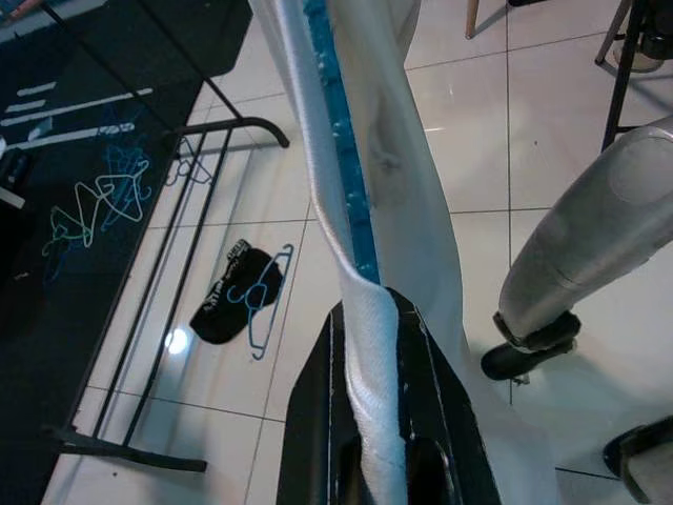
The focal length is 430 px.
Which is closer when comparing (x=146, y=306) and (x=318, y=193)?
(x=318, y=193)

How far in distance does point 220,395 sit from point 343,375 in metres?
1.059

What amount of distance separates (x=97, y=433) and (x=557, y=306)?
113.0 centimetres

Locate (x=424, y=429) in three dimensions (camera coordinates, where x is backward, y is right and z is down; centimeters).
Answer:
(-6.3, 1.3, 2.7)

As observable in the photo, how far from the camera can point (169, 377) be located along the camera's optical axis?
1109mm

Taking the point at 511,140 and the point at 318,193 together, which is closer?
the point at 318,193

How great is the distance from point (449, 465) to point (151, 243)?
143.1 cm

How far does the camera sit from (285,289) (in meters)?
1.115

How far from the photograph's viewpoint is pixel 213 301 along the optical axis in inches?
45.06

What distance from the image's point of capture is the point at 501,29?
1.249m

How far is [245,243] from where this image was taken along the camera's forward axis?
1.222 metres

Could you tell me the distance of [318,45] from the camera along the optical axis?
0.083 meters

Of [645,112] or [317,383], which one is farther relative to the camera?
[645,112]

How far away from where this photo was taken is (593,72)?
1.066m

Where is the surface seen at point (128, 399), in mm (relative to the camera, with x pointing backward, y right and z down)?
(-1103, -555, 394)

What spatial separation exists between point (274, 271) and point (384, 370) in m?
1.099

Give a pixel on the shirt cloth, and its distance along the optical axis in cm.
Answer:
(373, 348), 7.0 cm

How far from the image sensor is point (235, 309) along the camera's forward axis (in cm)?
112.2
